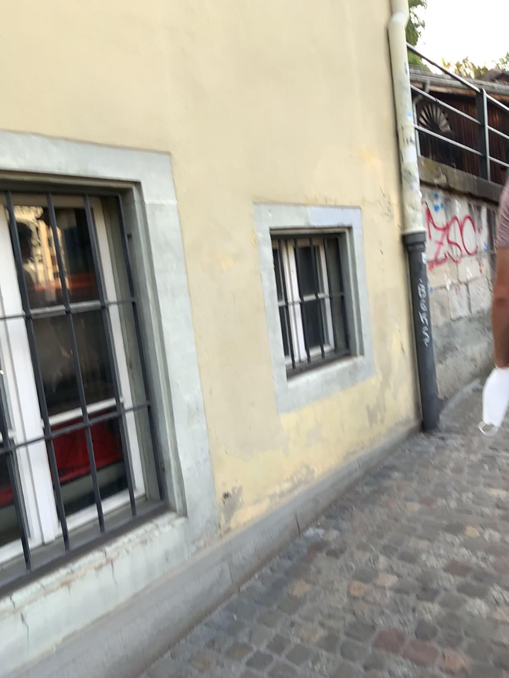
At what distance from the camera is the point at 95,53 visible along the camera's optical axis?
6.58 feet

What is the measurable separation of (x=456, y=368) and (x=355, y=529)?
2277mm

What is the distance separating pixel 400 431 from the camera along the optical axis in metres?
3.76

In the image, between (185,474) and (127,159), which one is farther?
(185,474)

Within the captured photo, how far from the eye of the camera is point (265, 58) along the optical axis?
277cm

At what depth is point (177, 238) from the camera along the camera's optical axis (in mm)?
2301

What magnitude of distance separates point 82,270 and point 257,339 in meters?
0.84

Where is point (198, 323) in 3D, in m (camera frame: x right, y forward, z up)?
(-0.24, 2.38, 0.06)

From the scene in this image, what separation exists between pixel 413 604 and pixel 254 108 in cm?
227

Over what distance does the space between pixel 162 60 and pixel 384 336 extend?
2140mm

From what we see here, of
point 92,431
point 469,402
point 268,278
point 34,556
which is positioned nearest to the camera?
point 34,556

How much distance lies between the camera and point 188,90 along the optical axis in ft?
7.73

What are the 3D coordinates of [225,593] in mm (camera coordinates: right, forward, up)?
(-128, 2416, -1091)

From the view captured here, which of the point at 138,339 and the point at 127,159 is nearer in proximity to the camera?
the point at 127,159

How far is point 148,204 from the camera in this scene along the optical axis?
7.17 feet

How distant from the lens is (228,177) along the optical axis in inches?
99.9

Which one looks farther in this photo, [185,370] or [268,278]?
[268,278]

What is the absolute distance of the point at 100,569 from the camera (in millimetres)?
2002

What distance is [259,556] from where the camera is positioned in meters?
2.59

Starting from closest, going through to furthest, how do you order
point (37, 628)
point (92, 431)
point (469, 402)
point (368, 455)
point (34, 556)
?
point (37, 628) → point (34, 556) → point (92, 431) → point (368, 455) → point (469, 402)

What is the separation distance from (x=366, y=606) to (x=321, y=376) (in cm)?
122

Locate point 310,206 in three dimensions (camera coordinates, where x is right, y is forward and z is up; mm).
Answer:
(291, 3025, 695)

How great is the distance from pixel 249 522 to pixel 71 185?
5.30 feet
